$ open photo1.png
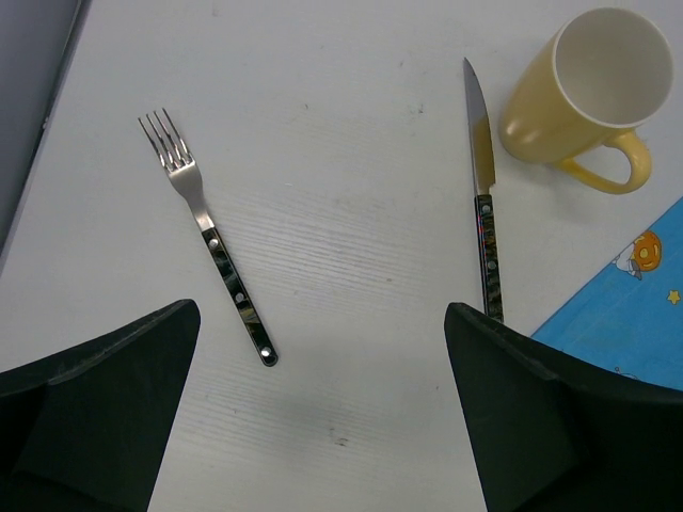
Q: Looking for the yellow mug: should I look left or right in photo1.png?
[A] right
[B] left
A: A
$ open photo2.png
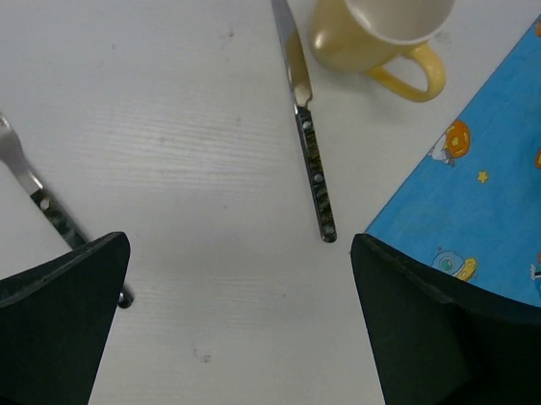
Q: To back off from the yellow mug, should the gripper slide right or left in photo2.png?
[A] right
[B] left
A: B
